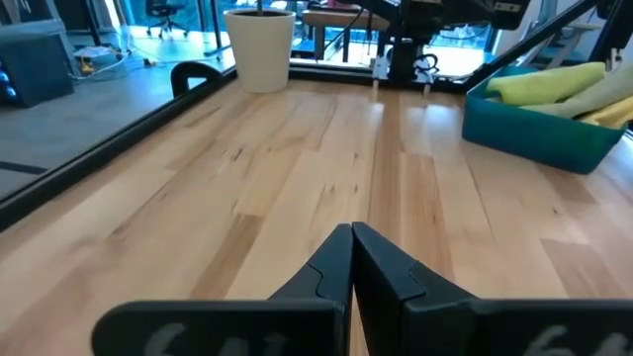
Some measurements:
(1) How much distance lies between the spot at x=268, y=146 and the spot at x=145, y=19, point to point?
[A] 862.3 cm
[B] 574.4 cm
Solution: B
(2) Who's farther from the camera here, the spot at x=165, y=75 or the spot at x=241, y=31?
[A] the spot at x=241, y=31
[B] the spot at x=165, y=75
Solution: B
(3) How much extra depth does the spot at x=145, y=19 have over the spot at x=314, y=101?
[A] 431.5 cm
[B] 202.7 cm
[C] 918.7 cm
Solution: A
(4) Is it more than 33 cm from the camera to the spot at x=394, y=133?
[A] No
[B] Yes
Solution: B
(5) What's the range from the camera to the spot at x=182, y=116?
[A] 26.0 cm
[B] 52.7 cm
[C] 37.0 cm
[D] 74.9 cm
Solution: B
